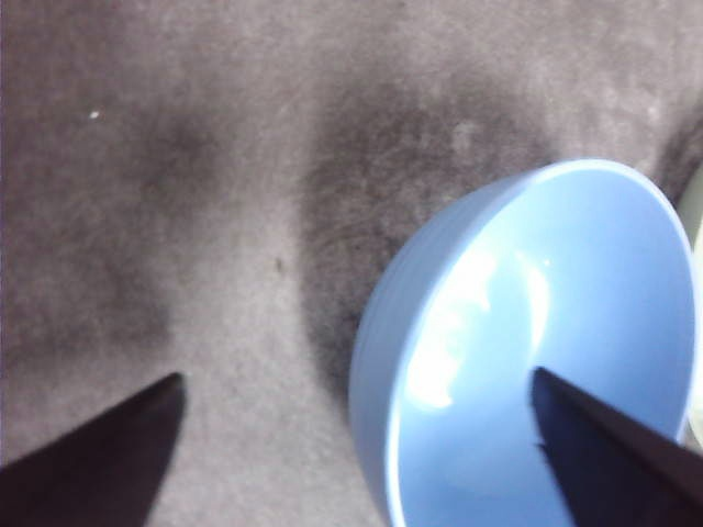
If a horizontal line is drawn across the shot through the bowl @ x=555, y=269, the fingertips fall below it.
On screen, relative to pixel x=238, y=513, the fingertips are higher.
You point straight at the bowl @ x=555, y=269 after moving 73 millimetres to the right and 2 millimetres up.
